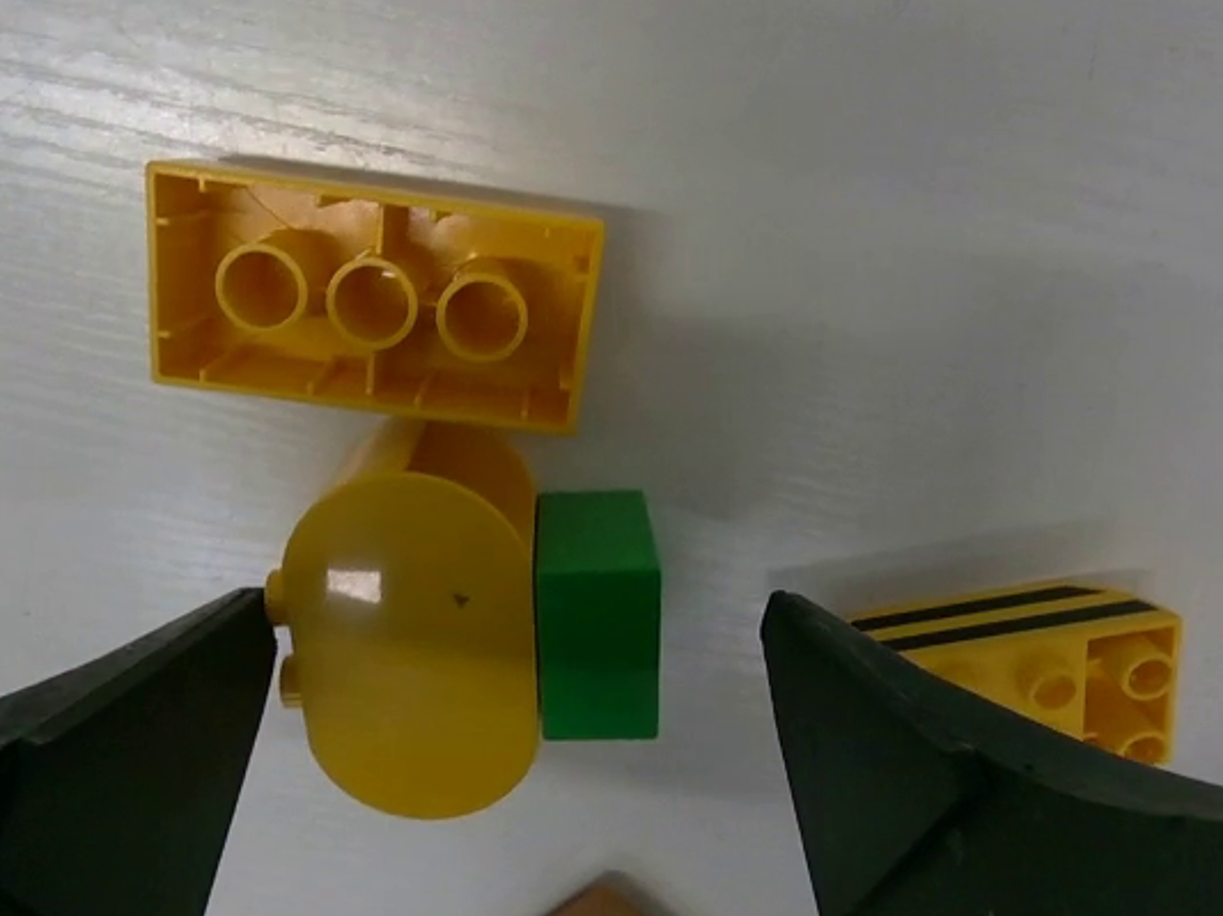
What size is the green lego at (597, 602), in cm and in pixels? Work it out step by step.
Real size ≈ 4.2 cm
Endpoints: (597, 492), (597, 738)
Size in the image = 738 - 492 = 246 px
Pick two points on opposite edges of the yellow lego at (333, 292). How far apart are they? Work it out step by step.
Real size ≈ 6.2 cm
Endpoints: (152, 266), (588, 330)
Size in the image = √((588 - 152)² + (330 - 266)²) = 441 px
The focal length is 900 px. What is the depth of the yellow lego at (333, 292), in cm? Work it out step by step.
Depth = focal length × real size / size in the image = 900 × 6.2 / 441 = 12.7 cm
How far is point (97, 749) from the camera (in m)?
0.093
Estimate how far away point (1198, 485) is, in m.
0.162
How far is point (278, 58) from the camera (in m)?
0.137
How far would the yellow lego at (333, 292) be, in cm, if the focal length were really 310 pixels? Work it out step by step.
Depth = focal length × real size / size in the image = 310 × 6.2 / 441 = 4.4 cm
